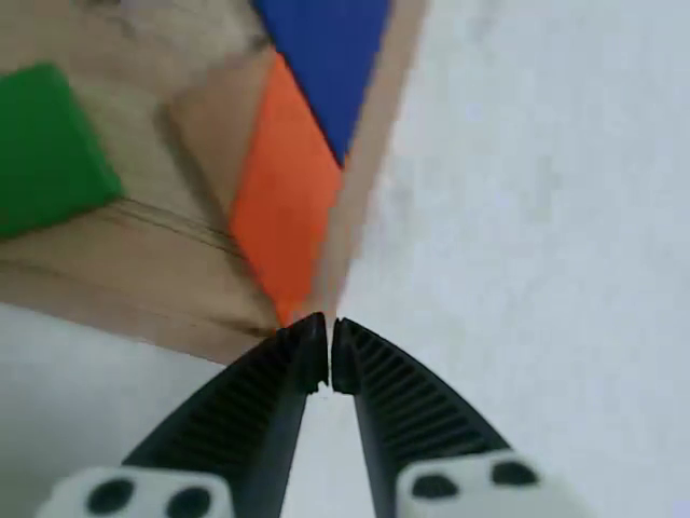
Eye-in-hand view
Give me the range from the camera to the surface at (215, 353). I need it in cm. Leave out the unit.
14.5
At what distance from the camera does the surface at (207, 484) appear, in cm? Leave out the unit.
7.3
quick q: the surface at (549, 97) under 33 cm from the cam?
yes
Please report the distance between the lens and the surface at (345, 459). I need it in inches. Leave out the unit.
6.1
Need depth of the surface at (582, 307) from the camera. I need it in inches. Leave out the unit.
6.1
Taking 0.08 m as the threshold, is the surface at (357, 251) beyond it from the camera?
yes
